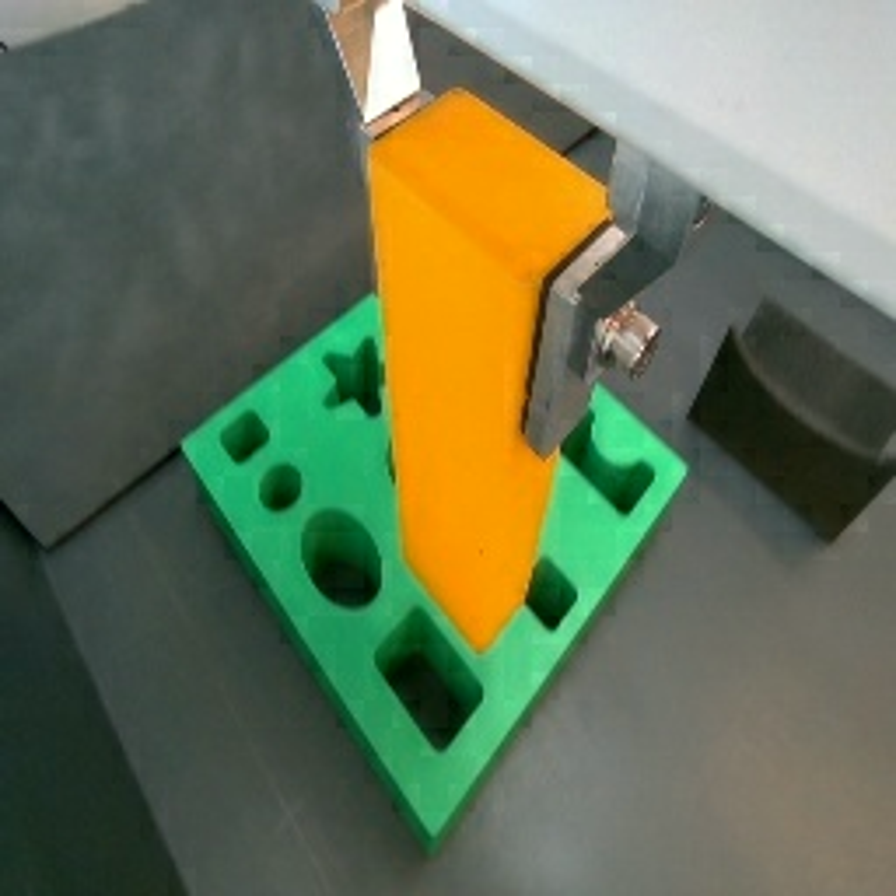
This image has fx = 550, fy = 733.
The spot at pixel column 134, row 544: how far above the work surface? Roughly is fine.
It's 0 in up.
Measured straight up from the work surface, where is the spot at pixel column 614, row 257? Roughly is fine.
Its height is 10 in.
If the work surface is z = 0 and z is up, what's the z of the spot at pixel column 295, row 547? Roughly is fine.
It's 2 in up.
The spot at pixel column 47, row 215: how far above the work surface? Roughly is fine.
It's 4 in up.
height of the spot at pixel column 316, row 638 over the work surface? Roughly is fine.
Its height is 2 in.
